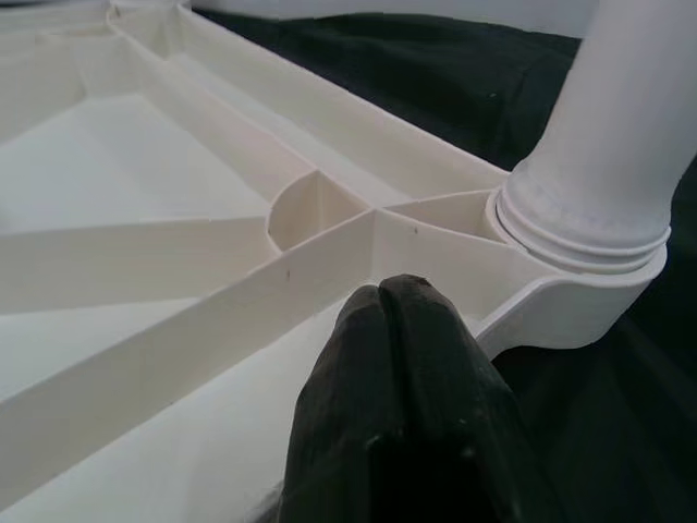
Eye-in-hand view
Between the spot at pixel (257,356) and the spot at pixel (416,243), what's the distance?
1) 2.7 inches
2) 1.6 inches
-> 1
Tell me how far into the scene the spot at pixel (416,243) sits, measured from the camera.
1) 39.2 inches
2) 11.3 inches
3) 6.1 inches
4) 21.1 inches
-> 3
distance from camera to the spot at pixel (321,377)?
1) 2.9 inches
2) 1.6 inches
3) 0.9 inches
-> 1
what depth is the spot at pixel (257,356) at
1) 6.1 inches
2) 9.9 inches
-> 1
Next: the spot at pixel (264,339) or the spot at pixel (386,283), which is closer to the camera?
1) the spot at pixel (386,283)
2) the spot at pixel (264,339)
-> 1
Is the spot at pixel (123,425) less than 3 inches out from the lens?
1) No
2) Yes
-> 1
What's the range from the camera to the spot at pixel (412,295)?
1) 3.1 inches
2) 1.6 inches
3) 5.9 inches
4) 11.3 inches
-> 1
